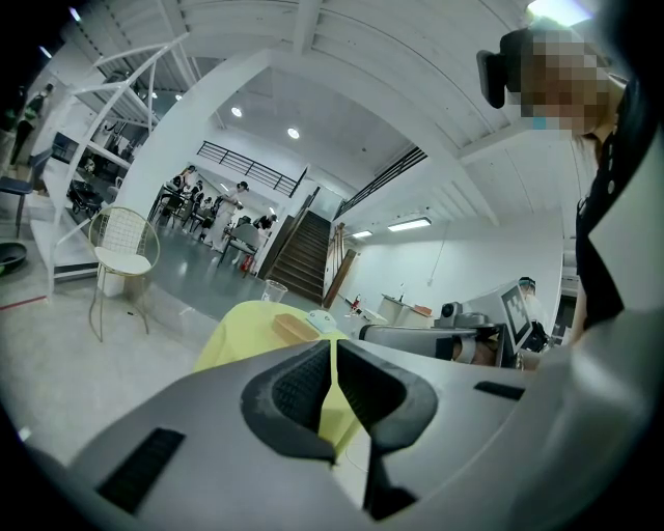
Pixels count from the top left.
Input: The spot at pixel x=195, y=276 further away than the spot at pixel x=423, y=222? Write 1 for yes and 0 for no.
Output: 0
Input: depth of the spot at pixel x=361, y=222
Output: In camera coordinates, the spot at pixel x=361, y=222 has a depth of 4.65 m.
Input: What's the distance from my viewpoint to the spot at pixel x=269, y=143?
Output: The z-distance from the camera to the spot at pixel x=269, y=143 is 5.68 m.
